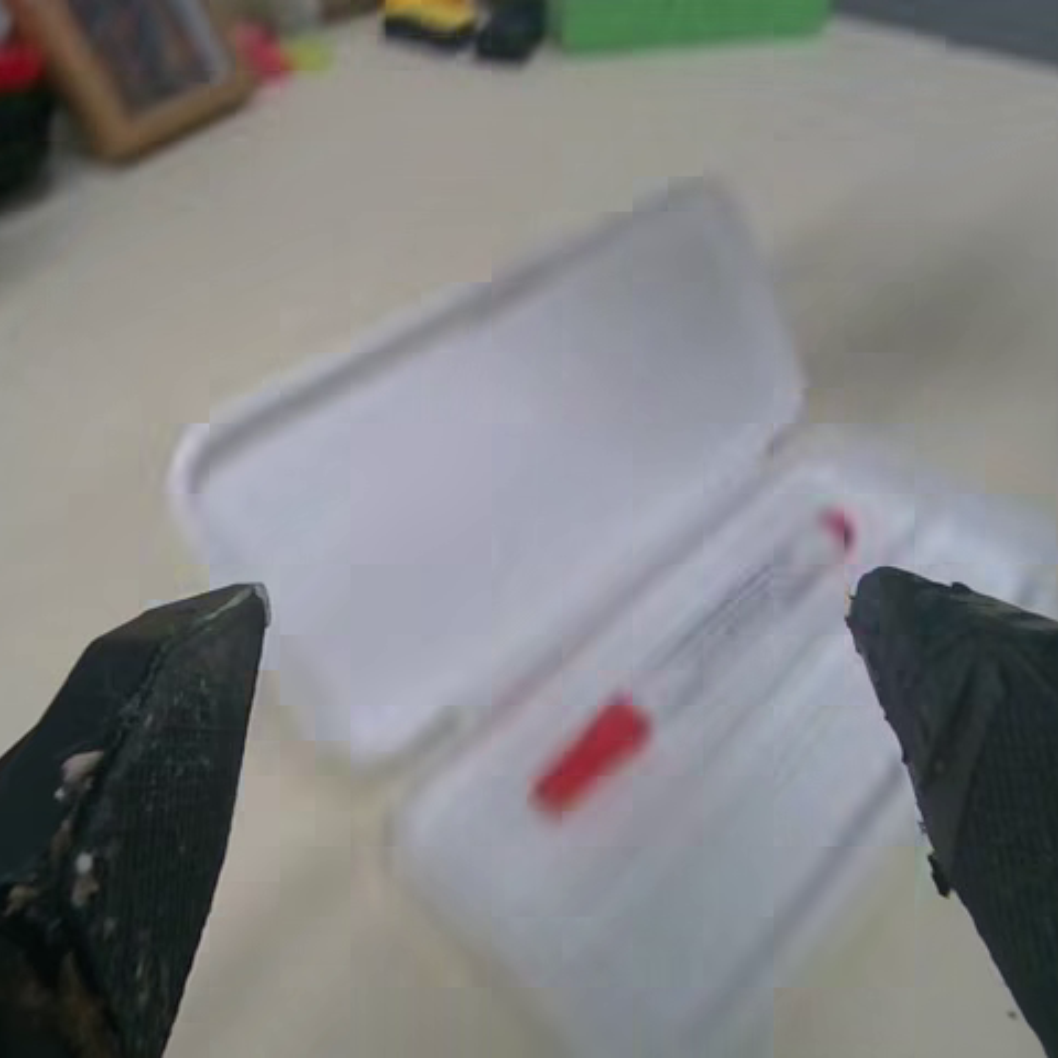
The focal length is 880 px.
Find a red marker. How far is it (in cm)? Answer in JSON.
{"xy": [675, 682], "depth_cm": 23.8}
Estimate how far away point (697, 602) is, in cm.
25.7
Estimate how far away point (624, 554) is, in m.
0.262
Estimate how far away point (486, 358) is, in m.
0.224
